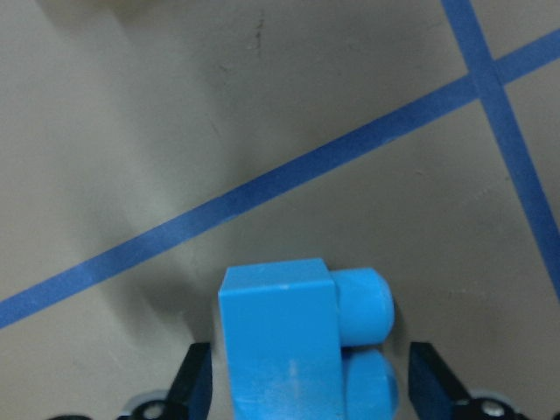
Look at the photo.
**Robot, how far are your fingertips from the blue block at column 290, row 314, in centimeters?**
Approx. 4.3 centimeters.

